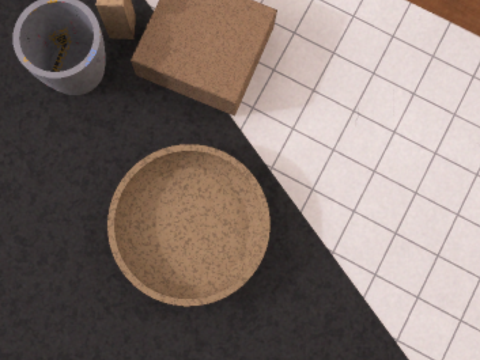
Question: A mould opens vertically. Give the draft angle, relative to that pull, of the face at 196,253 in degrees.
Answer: 90 degrees

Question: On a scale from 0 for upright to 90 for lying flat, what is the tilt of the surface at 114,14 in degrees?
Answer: 0 degrees

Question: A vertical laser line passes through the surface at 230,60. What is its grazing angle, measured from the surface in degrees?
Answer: 90 degrees

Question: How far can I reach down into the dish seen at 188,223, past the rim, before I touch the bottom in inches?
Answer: 0.6 inches

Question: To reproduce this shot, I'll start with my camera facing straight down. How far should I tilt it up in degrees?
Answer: 10 degrees

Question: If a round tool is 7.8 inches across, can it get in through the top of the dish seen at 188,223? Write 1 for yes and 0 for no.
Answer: 0

